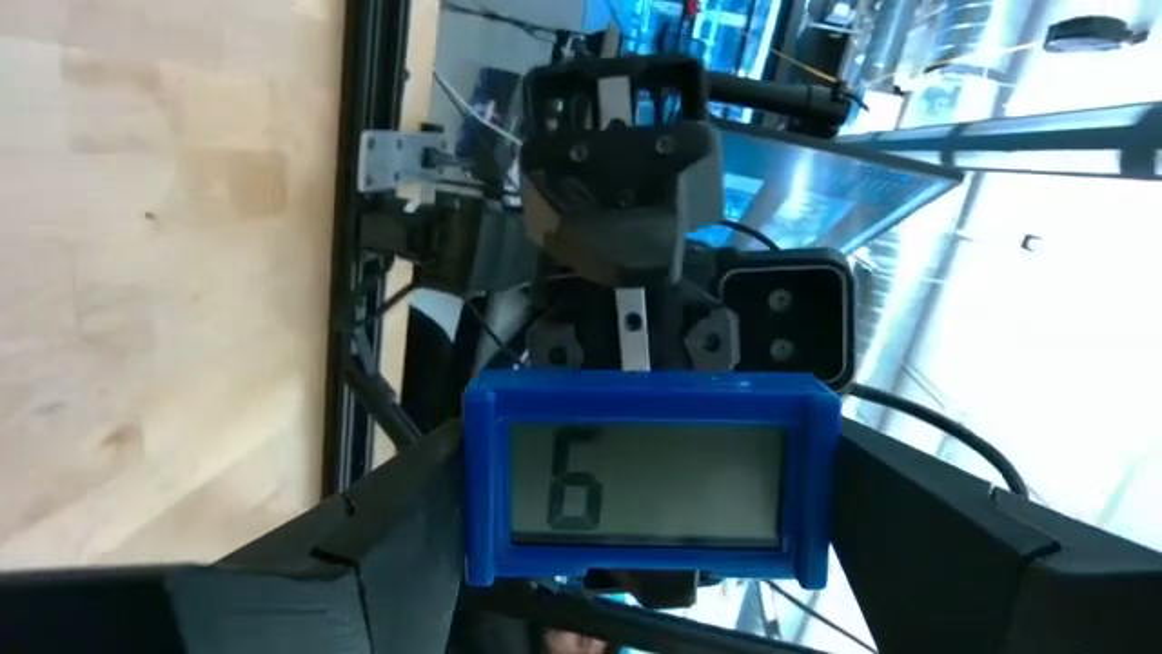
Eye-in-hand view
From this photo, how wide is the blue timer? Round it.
around 3 cm

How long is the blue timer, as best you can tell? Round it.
around 6 cm

